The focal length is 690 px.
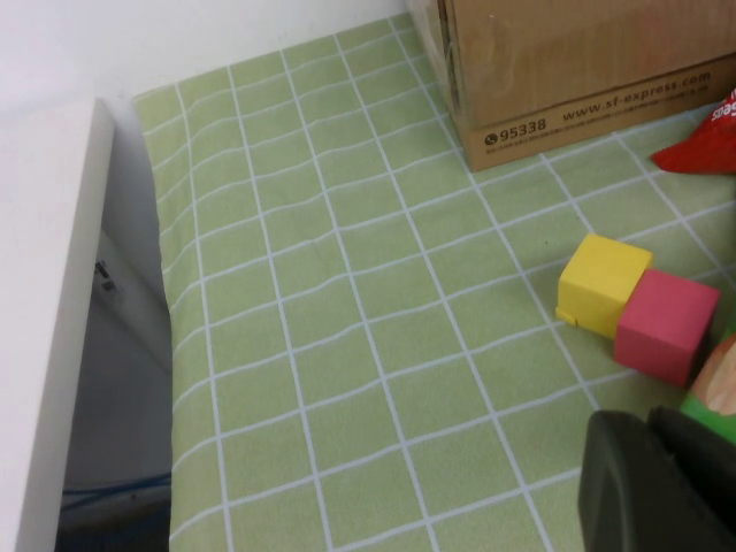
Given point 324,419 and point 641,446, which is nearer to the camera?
point 641,446

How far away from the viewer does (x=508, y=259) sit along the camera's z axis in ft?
1.36

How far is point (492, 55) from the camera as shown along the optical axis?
396 mm

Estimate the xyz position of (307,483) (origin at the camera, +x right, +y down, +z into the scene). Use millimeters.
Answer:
(-29, 101, 353)

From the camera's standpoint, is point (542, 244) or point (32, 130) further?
point (32, 130)

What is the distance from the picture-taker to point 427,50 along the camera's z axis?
1.708ft

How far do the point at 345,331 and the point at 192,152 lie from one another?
8.95 inches

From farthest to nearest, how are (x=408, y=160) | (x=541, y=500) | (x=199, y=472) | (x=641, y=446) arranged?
(x=408, y=160), (x=199, y=472), (x=541, y=500), (x=641, y=446)

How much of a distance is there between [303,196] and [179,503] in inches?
8.65

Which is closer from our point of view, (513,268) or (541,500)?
(541,500)

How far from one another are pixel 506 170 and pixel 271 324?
0.18m

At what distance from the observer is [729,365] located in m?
0.28

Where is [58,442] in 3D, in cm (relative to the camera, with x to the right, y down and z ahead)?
(-17.6, 9.1, 40.4)

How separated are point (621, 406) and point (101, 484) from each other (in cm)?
87.6

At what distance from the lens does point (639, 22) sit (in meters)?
0.39

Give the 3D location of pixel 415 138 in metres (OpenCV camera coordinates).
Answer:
(0.037, -0.106, 0.500)

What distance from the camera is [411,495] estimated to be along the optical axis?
1.112ft

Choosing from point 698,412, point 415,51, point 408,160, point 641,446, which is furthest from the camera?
point 415,51

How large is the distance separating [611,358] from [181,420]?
23.9 centimetres

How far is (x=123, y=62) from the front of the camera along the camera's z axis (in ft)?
1.92

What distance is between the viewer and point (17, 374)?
41.8 cm

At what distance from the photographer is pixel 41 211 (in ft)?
1.69

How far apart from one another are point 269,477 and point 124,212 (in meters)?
0.42
